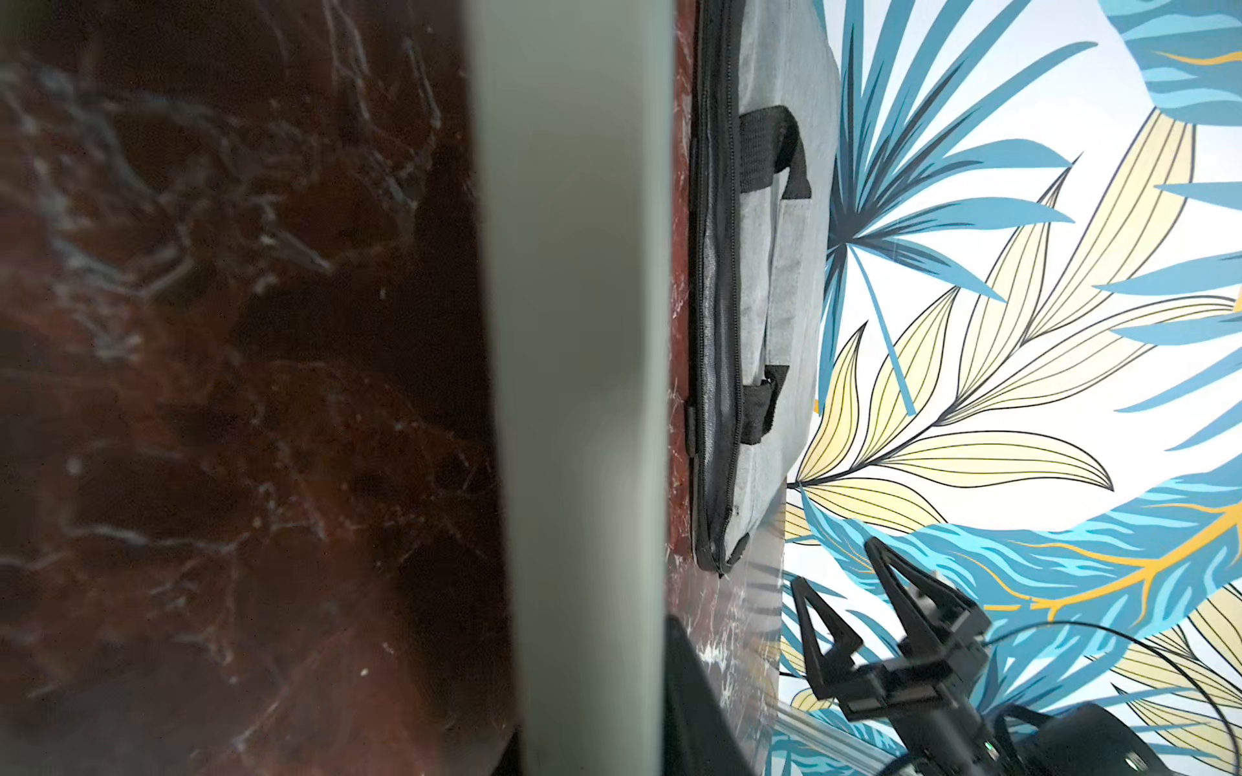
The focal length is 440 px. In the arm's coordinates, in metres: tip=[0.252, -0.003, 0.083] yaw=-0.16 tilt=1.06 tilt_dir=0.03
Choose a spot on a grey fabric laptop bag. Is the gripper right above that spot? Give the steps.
Grey fabric laptop bag: pixel (770, 82)
Going straight down, the gripper lands at: (414, 532)
Error right in the image ≈ 0.239 m
Error up in the image ≈ 0.162 m
Image right, in the arm's axes = (cos(yaw), sin(yaw)) = (cos(-0.16), sin(-0.16)) = (0.987, -0.159)
Image up, in the arm's axes = (-sin(yaw), cos(yaw)) = (0.159, 0.987)
Move = error right * image right + error up * image up = 0.239 * (0.987, -0.159) + 0.162 * (0.159, 0.987) = (0.262, 0.122) m
Goal = tip + move = (0.252, -0.003) + (0.262, 0.122) = (0.514, 0.119) m
Length of the move = sqrt(0.262^2 + 0.122^2) = 0.289 m
Lined up (within 0.02 m)? 0.289 >= 0.02, so no
